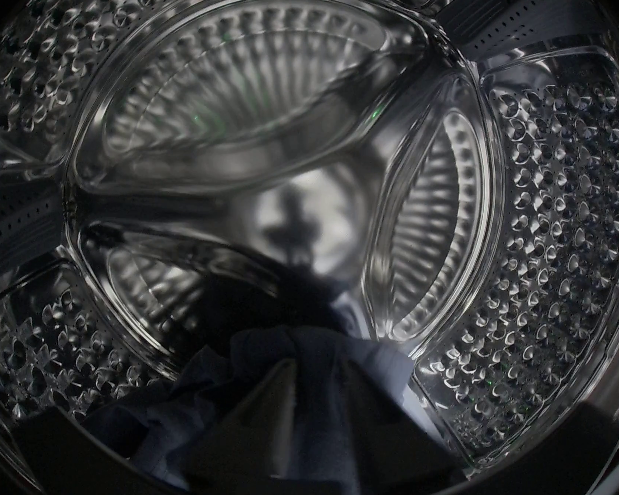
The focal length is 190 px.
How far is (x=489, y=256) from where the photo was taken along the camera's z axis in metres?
0.200

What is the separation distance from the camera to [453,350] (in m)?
0.207

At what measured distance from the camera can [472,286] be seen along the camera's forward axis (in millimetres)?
214

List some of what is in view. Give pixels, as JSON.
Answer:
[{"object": "blue garment", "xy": [374, 374]}]

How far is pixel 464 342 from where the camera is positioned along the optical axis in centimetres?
20.1

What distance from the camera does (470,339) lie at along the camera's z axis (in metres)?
0.196
